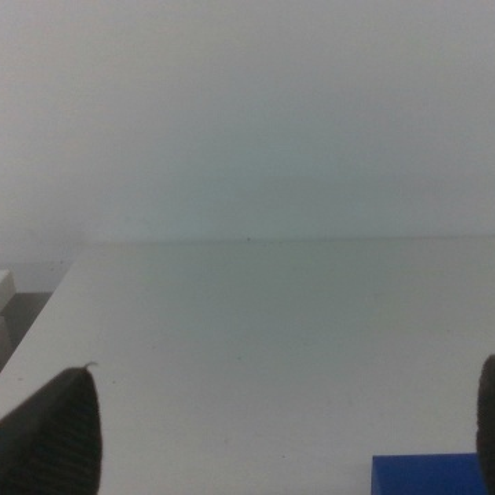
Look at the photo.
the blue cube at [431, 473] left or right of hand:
Right
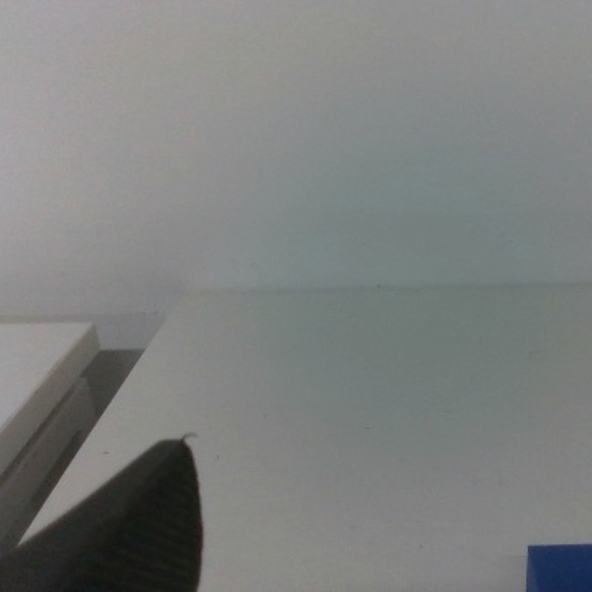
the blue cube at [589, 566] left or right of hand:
Right
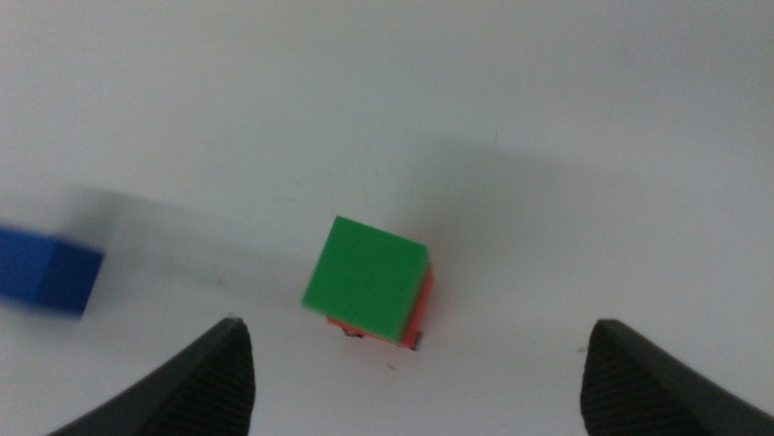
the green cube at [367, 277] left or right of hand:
Left
